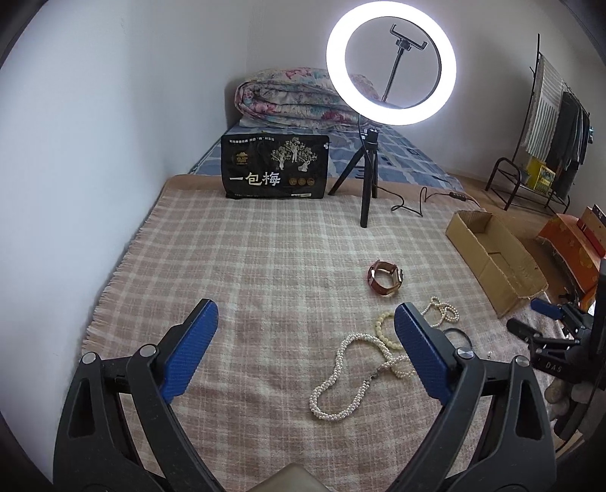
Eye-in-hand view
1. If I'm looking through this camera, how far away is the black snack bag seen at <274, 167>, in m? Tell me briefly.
0.491 metres or so.
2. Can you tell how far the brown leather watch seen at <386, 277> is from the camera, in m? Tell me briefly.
Roughly 0.373 metres from the viewpoint.
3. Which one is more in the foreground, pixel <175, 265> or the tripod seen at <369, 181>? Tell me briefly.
Going with pixel <175, 265>.
